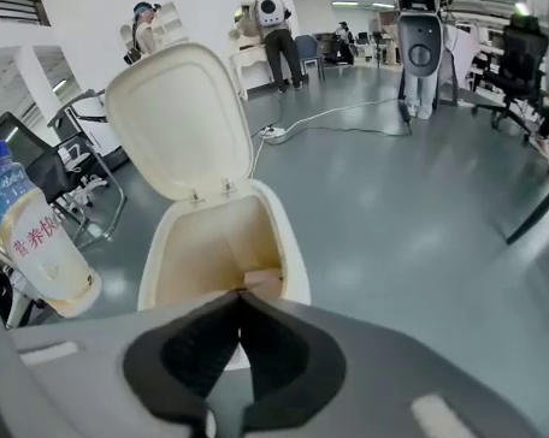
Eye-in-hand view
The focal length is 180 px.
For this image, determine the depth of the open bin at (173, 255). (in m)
0.30 m
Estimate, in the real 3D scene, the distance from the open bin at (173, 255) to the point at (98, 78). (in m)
3.55 m
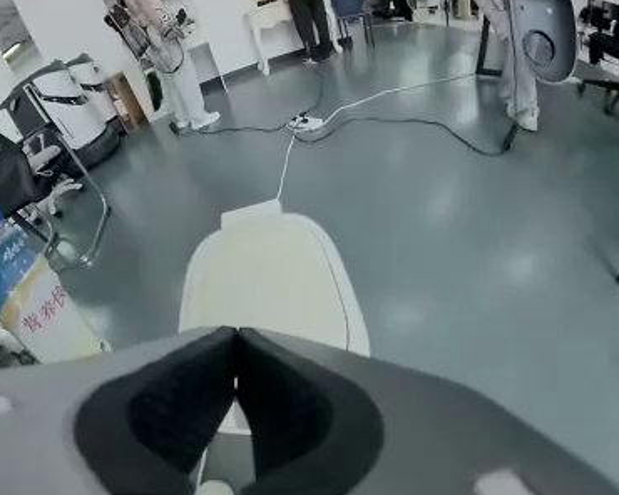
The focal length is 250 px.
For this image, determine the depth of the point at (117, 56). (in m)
1.80 m
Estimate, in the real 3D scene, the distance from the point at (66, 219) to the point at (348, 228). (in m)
1.83 m
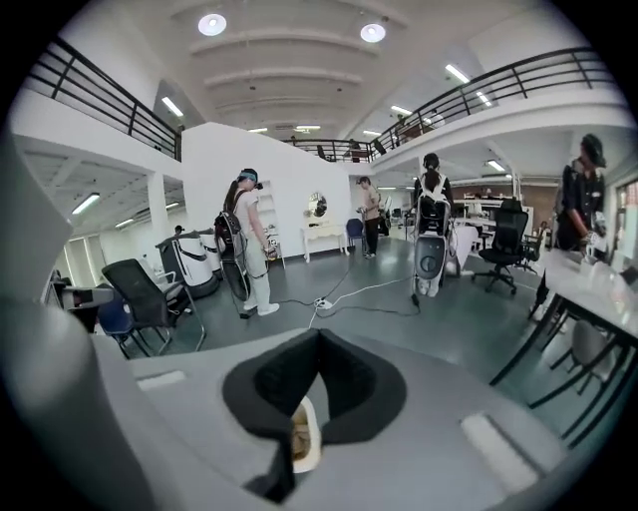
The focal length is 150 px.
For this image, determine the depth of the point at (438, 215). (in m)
1.16 m
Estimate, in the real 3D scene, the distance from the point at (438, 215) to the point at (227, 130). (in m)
4.14 m
